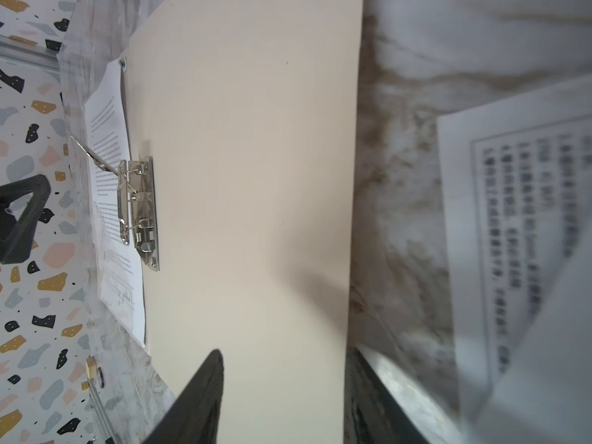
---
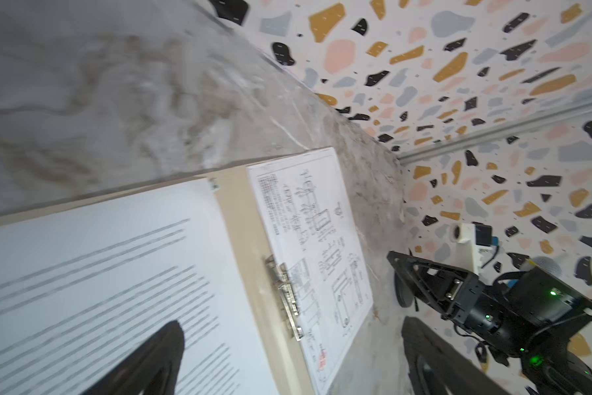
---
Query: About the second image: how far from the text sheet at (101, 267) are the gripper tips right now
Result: approximately 0.145 metres
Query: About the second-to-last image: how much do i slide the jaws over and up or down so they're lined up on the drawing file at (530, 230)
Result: right by 0.066 metres, then up by 0.055 metres
